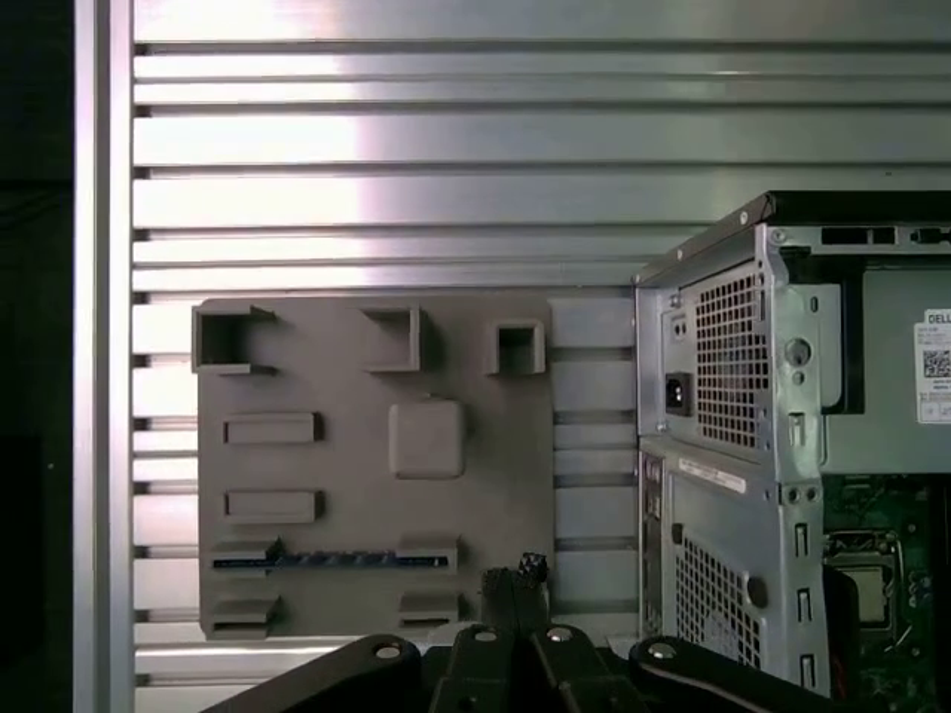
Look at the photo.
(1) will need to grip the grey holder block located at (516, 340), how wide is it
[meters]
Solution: The grey holder block located at (516, 340): about 0.031 m.
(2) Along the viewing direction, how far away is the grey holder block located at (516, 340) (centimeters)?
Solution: Maybe 34.7 cm.
